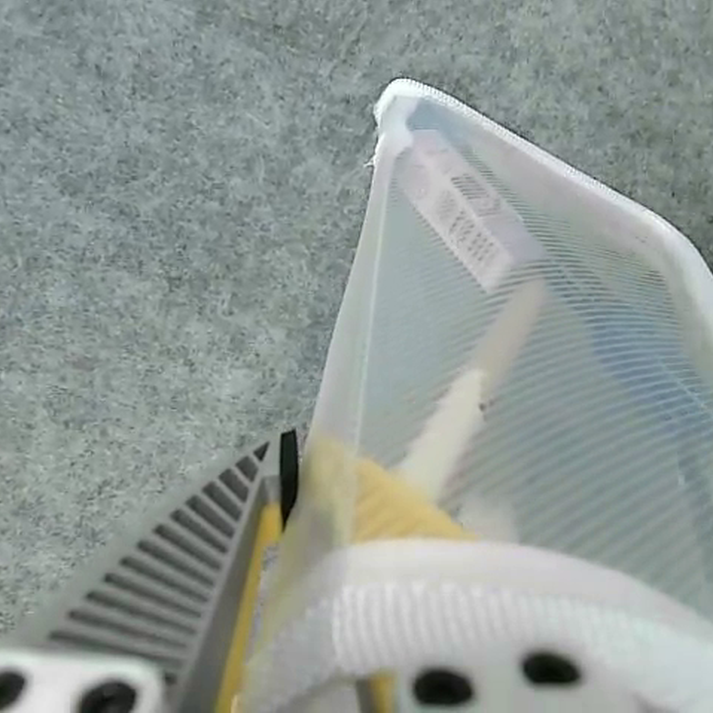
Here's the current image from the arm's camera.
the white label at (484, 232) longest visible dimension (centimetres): 4
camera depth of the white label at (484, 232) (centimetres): 17
